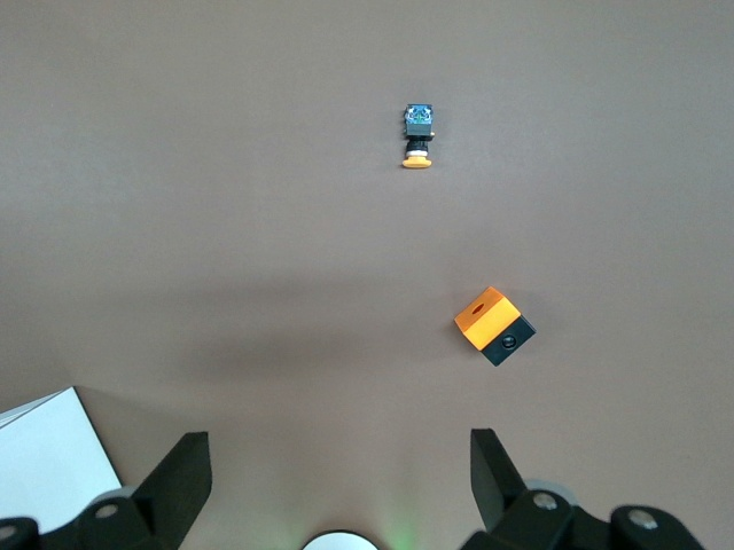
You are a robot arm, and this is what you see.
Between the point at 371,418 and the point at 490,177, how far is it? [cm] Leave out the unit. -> 39.5
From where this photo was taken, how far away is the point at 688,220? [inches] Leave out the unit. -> 24.1
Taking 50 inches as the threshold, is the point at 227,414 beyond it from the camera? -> no
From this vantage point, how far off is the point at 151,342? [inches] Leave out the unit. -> 26.0
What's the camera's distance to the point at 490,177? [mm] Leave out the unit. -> 609
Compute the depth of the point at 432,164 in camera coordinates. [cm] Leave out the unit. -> 60.9
